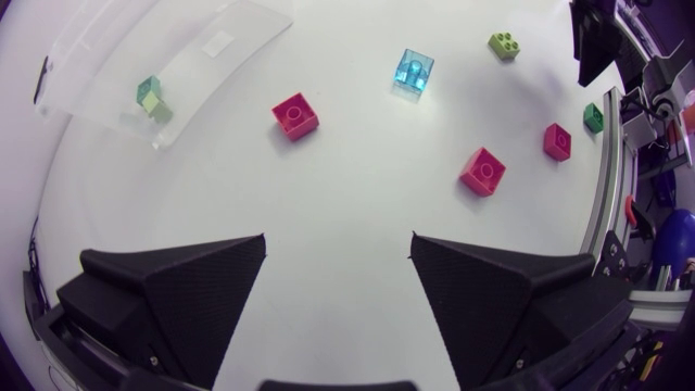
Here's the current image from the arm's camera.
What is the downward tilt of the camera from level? 81 deg
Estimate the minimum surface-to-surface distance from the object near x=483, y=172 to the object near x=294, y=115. 5 in
